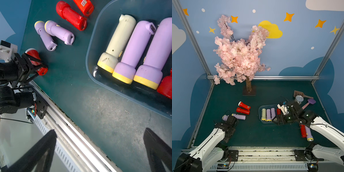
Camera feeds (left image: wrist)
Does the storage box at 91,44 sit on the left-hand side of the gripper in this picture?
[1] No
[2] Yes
[2]
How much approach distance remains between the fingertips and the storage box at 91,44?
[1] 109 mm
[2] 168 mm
[2]
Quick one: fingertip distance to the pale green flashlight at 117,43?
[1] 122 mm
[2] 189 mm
[2]
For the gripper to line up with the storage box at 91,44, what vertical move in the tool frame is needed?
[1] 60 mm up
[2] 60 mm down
[1]
